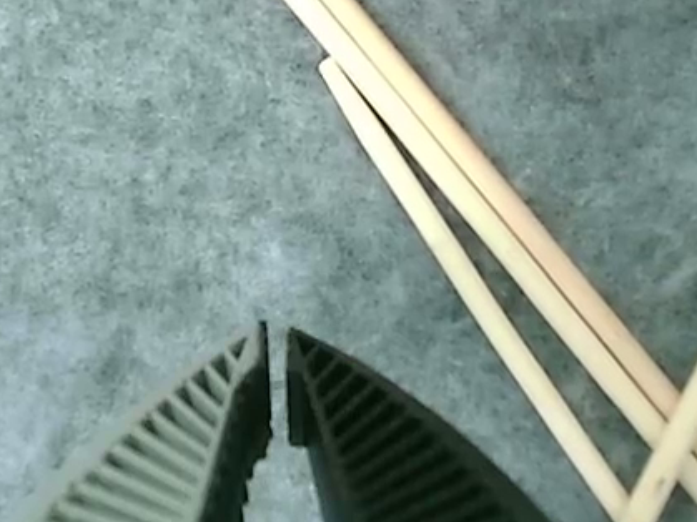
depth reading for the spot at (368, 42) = 6 inches
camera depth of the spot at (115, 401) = 6 inches
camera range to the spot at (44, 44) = 6 inches
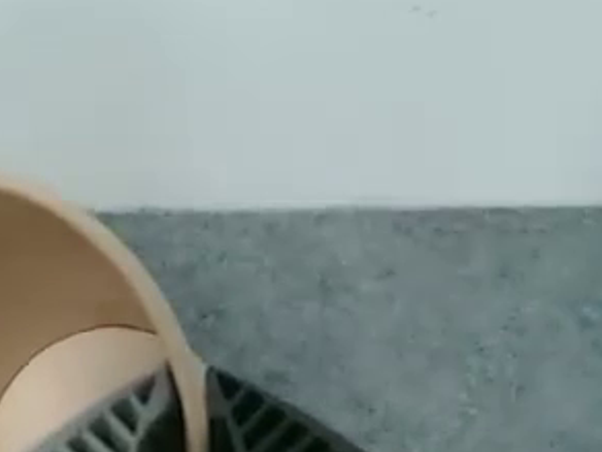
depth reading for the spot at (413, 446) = 15 inches
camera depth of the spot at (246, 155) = 18 inches
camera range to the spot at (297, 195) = 19 inches
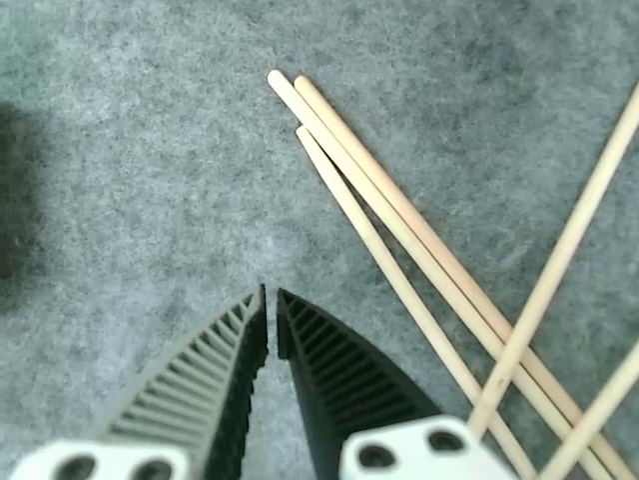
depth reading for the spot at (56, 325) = 6 inches
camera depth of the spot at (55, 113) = 6 inches
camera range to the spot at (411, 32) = 6 inches
